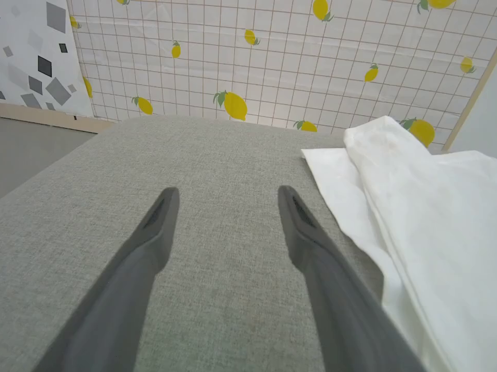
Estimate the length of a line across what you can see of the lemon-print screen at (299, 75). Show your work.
Real size ≈ 127.8 cm
Endpoints: (82, 75), (488, 75)
Size in pixels = 488 − 82 = 406 px
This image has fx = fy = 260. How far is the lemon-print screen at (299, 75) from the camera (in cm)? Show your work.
Distance from the camera = focal length × real size ÷ size in pixels = 260 × 127.8 ÷ 406 = 81.8 cm
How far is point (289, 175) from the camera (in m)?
0.26
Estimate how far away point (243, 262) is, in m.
0.17
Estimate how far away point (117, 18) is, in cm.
79.9
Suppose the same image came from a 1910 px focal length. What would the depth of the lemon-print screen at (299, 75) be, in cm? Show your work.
Distance from the camera = focal length × real size ÷ size in pixels = 1910 × 127.8 ÷ 406 = 601.2 cm
